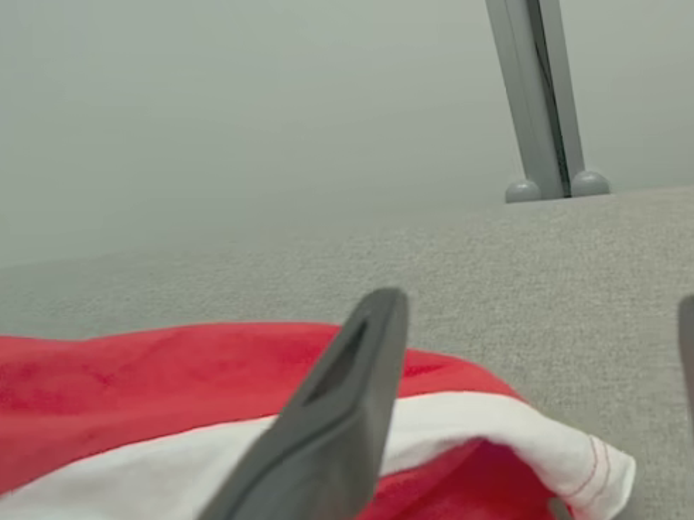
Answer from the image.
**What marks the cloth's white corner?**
Lines of red stitching

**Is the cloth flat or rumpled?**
Rumpled

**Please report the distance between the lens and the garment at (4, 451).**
25.9 centimeters

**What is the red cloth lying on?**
The red cloth is lying on a grey, fabric-like surface.

